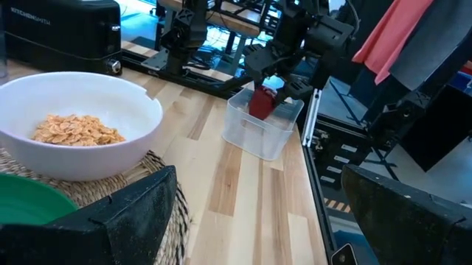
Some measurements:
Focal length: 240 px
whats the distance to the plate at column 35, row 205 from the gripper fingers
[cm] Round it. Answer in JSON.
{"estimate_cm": 27}
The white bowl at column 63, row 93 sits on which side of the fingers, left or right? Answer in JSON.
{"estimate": "left"}
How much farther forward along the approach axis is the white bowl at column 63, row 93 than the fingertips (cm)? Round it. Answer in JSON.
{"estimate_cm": 25}
